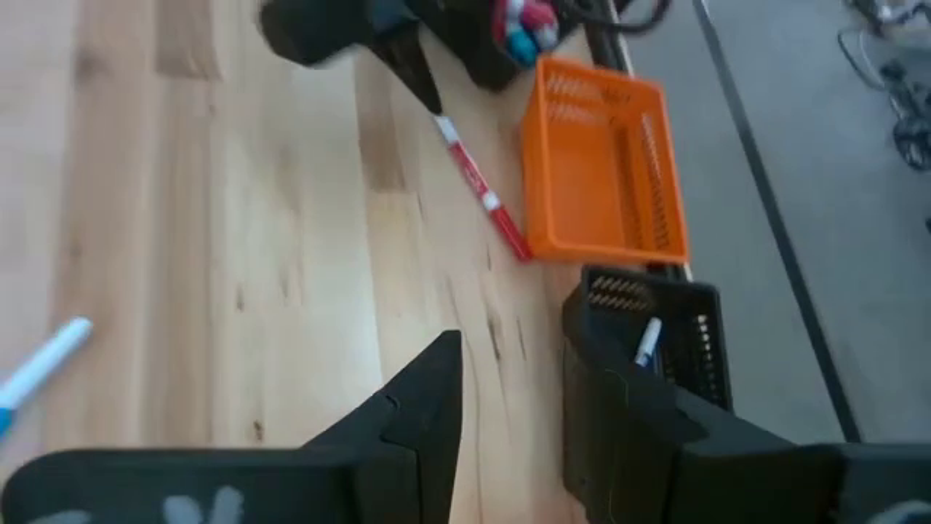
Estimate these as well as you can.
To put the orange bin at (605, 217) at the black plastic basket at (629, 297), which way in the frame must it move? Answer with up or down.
Down.
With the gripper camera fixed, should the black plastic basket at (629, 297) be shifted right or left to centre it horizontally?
Left.
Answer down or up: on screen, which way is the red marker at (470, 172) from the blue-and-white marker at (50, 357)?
Up.
